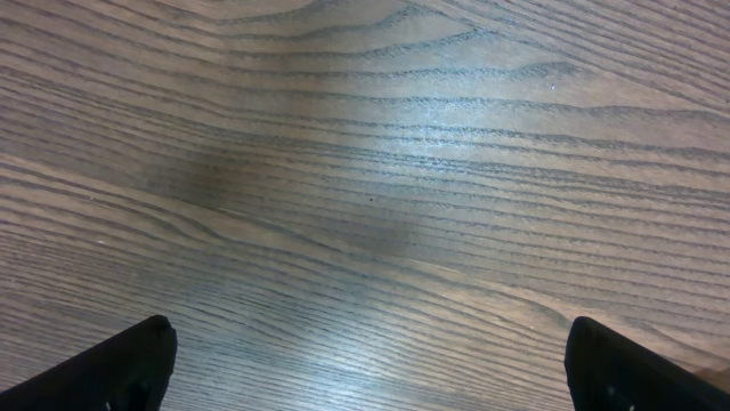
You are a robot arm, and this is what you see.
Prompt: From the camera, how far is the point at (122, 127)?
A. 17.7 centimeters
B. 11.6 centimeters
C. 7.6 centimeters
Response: A.

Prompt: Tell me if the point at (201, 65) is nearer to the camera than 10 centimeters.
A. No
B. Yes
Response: A.

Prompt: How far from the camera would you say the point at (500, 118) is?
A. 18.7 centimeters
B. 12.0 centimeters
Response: A.

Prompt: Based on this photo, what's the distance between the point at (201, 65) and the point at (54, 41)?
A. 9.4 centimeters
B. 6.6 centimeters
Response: B.

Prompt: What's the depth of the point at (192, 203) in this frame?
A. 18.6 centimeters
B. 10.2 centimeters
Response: A.

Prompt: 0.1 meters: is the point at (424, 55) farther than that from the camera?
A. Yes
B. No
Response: A.

